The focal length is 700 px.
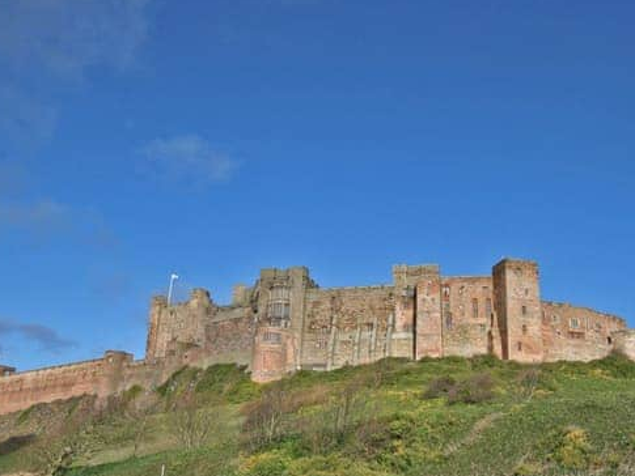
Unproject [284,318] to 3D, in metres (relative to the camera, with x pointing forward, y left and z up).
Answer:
(62.76, 2.94, -7.26)

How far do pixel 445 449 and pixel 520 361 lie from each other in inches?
1111

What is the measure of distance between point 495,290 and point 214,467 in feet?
106

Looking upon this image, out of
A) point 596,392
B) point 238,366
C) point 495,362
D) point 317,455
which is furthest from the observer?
point 238,366

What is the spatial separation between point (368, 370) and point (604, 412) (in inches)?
1118

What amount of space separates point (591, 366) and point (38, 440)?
50.9 meters

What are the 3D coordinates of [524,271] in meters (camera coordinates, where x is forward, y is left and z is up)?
(56.61, -16.76, -2.74)

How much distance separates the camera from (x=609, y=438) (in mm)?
24170

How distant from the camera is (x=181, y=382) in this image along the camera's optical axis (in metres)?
65.9

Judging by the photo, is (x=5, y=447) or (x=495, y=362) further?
(x=5, y=447)

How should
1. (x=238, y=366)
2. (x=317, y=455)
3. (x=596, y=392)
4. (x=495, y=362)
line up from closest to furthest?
1. (x=317, y=455)
2. (x=596, y=392)
3. (x=495, y=362)
4. (x=238, y=366)

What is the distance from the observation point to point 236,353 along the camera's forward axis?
65186 mm

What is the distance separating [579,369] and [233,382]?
28.3 meters

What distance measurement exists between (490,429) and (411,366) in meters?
25.5

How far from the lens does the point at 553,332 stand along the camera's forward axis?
56578mm

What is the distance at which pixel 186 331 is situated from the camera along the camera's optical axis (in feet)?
241

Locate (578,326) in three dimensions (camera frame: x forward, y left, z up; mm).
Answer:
(57854, -21654, -7372)

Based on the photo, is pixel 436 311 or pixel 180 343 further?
pixel 180 343

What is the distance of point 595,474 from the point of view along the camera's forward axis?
20235mm

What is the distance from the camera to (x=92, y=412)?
233 feet

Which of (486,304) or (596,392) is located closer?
(596,392)

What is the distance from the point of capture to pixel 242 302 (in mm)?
71421

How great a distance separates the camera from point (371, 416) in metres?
34.2
